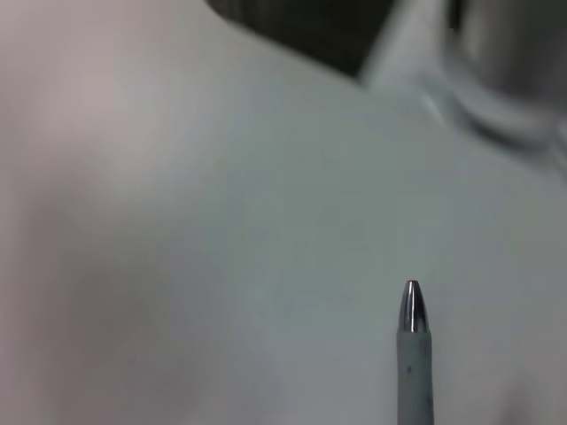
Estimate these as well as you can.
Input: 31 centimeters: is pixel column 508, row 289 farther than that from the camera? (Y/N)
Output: N
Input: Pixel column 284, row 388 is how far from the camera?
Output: about 24.4 centimeters
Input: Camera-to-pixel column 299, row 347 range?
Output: about 24.7 centimeters
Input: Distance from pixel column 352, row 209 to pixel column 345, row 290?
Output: about 3.9 centimeters
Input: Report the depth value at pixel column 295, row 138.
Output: about 27.2 centimeters
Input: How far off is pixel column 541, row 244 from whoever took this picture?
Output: about 23.8 centimeters
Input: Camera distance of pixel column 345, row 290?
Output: about 24.9 centimeters
